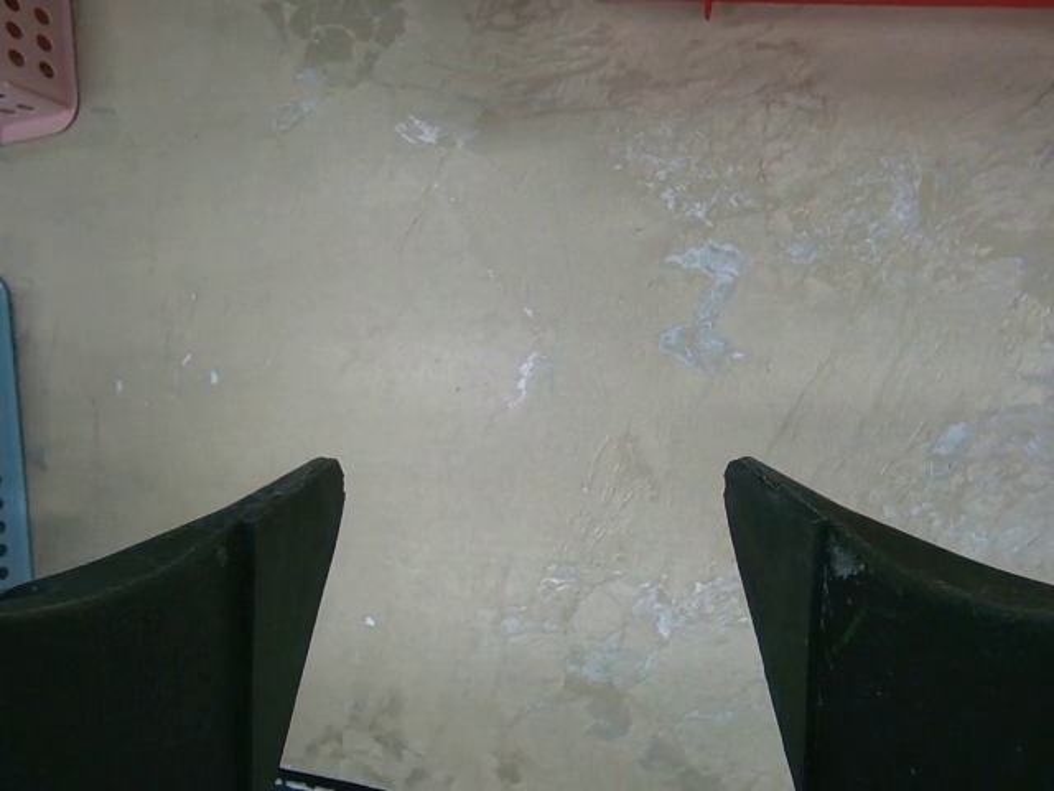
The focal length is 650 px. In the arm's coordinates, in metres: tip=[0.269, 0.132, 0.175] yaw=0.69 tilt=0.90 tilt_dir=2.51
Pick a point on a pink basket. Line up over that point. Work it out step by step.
Pink basket: pixel (38, 61)
Where the gripper would land: (638, 428)
Error right in the picture ≈ -0.335 m
Error up in the picture ≈ 0.207 m
Picture right, in the arm's axes = (cos(yaw), sin(yaw)) = (cos(0.69), sin(0.69)) = (0.771, 0.637)
Picture up, in the arm's axes = (-sin(yaw), cos(yaw)) = (-0.637, 0.771)
Move = error right × picture right + error up × picture up = -0.335 × (0.771, 0.637) + 0.207 × (-0.637, 0.771) = (-0.390, -0.054) m
Target = tip + move = (0.269, 0.132) + (-0.390, -0.054) = (-0.121, 0.078) m
Length of the move = √((-0.390)² + (-0.054)²) = 0.394 m
Lined up already (within 0.02 m)? 0.394 ≥ 0.02, so no
